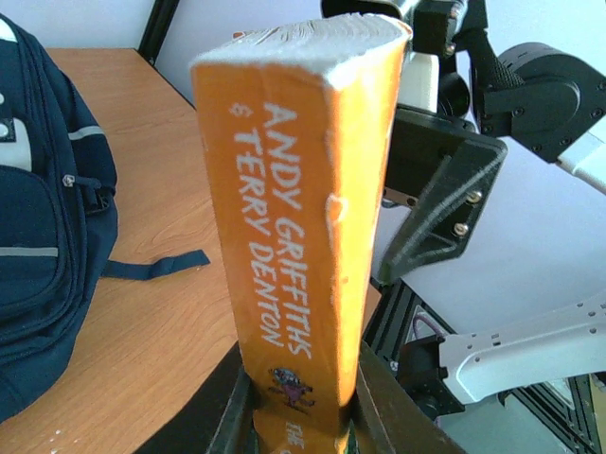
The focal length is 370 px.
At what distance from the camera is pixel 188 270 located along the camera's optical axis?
1.636 feet

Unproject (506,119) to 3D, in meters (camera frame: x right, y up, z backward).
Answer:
(0.139, 0.074, -0.247)

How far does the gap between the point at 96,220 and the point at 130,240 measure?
5.8 cm

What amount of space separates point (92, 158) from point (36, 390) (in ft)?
0.881

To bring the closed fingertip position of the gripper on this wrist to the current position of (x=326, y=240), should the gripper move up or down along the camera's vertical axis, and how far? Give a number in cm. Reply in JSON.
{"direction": "up", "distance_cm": 3.3}

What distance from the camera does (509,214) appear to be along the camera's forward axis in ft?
2.107

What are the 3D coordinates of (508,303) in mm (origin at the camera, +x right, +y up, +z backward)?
(402, -142, -705)

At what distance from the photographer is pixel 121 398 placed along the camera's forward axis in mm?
359

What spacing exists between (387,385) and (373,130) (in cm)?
4.6

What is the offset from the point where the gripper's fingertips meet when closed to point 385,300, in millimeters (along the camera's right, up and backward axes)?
(166, -103, -620)

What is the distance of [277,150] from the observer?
4.6 cm

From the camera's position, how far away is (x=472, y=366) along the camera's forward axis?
39.5cm

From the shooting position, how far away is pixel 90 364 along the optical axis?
0.362m

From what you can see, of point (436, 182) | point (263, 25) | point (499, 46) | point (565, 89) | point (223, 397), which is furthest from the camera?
point (263, 25)

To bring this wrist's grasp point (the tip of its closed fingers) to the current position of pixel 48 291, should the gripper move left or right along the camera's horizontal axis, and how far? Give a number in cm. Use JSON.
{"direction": "left", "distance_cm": 22.9}

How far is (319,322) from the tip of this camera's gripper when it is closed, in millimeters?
40

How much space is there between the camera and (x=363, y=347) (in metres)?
0.084

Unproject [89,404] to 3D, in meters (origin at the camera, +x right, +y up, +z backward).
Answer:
(-0.196, -0.163, -0.341)

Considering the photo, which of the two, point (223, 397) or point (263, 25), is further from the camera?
point (263, 25)

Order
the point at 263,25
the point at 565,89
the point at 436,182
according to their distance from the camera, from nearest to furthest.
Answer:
the point at 436,182
the point at 565,89
the point at 263,25

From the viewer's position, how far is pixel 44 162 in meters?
0.400

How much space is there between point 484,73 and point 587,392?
1.099m

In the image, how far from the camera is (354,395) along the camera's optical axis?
7.2 centimetres

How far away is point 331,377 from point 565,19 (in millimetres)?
653

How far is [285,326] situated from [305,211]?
0.079 feet

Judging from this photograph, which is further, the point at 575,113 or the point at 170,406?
the point at 170,406

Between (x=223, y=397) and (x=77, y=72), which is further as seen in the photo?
(x=77, y=72)
